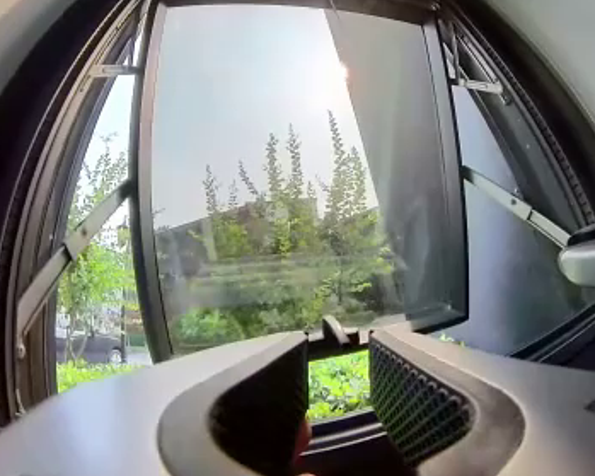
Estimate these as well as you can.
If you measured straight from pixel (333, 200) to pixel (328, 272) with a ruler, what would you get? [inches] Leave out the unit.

5.8

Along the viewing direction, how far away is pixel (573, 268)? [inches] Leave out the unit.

4.2

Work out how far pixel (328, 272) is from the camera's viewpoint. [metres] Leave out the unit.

0.531

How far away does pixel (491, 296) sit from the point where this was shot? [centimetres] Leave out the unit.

53.9

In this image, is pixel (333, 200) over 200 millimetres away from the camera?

yep

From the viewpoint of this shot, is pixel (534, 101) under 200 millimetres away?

nope

